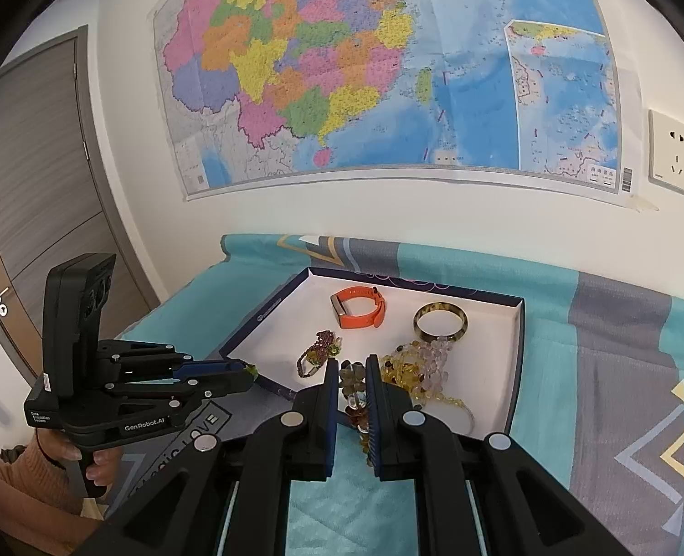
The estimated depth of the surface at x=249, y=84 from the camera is 38.4 centimetres.
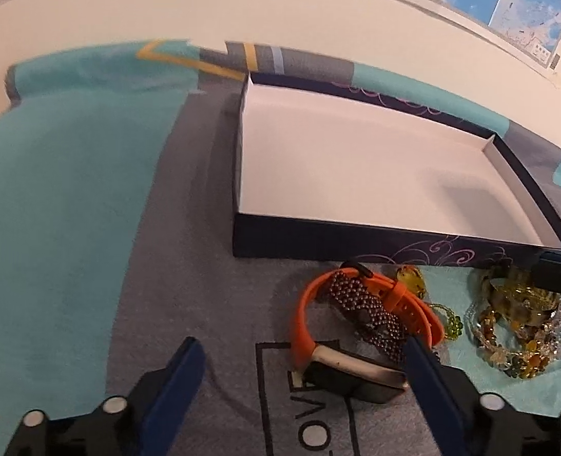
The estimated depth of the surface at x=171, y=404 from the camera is 7.6 centimetres.
